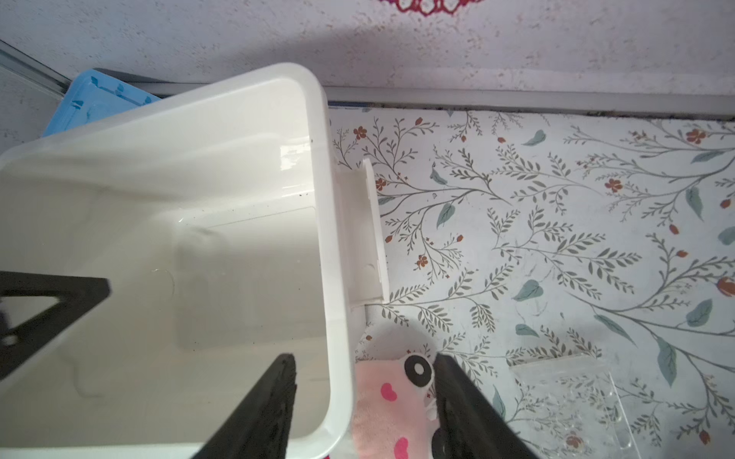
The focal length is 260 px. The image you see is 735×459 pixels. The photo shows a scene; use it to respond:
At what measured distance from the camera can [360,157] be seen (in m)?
0.347

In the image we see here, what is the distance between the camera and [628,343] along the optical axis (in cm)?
25.6

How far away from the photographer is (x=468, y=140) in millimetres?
322

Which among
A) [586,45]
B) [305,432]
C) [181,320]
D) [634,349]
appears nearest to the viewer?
[305,432]

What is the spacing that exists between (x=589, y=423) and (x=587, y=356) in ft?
0.194

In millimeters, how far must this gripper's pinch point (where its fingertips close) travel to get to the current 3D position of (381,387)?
165

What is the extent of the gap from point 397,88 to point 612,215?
297mm

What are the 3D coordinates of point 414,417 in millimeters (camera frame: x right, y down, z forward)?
(43, 158, 223)

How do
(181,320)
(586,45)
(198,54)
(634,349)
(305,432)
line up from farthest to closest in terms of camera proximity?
(198,54) > (181,320) > (586,45) > (634,349) > (305,432)

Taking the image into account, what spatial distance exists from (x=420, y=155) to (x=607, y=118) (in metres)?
0.213

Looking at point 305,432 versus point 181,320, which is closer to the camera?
point 305,432

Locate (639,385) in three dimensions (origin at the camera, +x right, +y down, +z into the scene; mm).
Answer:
(266, 147, 249)

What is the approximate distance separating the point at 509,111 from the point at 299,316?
35.8 cm

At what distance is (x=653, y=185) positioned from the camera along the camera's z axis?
27.5 centimetres

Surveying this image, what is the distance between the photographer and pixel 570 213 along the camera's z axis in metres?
0.286

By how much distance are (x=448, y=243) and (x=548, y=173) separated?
0.136 m

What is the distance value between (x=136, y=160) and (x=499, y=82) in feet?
1.403

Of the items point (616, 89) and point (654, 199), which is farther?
point (616, 89)

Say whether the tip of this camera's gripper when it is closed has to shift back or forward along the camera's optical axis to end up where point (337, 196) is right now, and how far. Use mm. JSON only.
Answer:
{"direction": "forward", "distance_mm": 67}

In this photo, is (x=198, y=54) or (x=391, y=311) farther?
(x=198, y=54)

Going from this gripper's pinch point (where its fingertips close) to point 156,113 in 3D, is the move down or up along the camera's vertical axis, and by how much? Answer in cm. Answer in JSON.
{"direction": "up", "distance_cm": 13.2}

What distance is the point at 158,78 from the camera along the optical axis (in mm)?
467

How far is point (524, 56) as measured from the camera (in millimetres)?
304

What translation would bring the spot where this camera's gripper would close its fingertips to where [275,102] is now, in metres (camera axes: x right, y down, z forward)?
(-0.069, -0.139, 0.107)

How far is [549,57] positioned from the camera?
299mm

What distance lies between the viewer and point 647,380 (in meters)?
0.248

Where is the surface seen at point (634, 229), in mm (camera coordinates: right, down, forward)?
(285, 6, 272)
